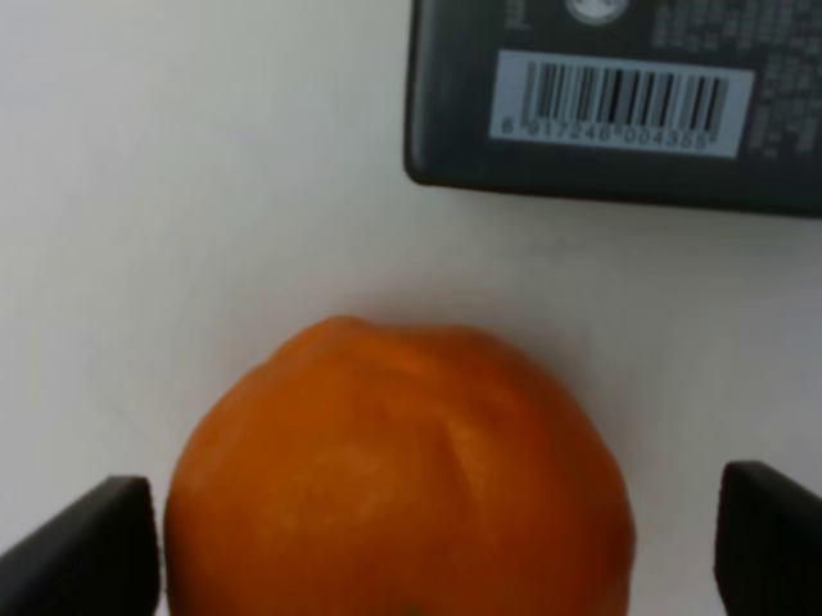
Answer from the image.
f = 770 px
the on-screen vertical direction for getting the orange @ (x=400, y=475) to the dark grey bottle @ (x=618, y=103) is up
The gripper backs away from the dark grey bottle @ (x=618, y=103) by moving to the left.
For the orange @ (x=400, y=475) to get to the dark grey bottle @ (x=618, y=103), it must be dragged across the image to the right.
